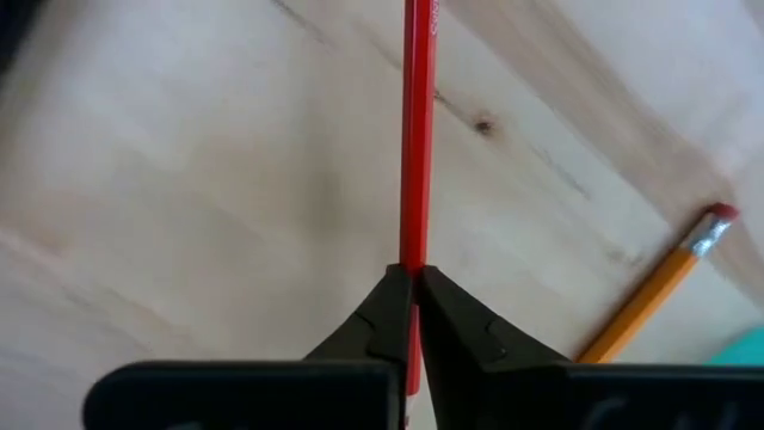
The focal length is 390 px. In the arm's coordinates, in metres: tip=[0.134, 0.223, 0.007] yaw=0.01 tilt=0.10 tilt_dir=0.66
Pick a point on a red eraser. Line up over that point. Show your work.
Red eraser: pixel (725, 210)
Spot straight below the gripper: (409, 255)
Error right in the picture ≈ 0.108 m
Error up in the picture ≈ 0.015 m
Picture right, in the arm's axes = (cos(yaw), sin(yaw)) = (cos(0.01), sin(0.01)) = (1.000, 0.010)
Picture up, in the arm's axes = (-sin(yaw), cos(yaw)) = (-0.010, 1.000)
Move = error right · picture right + error up · picture up = 0.108 · (1.000, 0.010) + 0.015 · (-0.010, 1.000) = (0.108, 0.016) m
Goal = tip + move = (0.134, 0.223) + (0.108, 0.016) = (0.242, 0.239) m
Distance to move = √(0.108² + 0.016²) = 0.109 m
Lined up before the move (within 0.02 m)? 0.109 ≥ 0.02, so no
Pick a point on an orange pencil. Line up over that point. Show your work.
Orange pencil: pixel (657, 288)
Spot straight below the gripper: (409, 255)
Error right in the picture ≈ 0.090 m
Error up in the picture ≈ -0.014 m
Picture right, in the arm's axes = (cos(yaw), sin(yaw)) = (cos(0.01), sin(0.01)) = (1.000, 0.010)
Picture up, in the arm's axes = (-sin(yaw), cos(yaw)) = (-0.010, 1.000)
Move = error right · picture right + error up · picture up = 0.090 · (1.000, 0.010) + (-0.014) · (-0.010, 1.000) = (0.090, -0.013) m
Goal = tip + move = (0.134, 0.223) + (0.090, -0.013) = (0.224, 0.210) m
Distance to move = √(0.090² + (-0.013)²) = 0.091 m
Lined up before the move (within 0.02 m)? 0.091 ≥ 0.02, so no
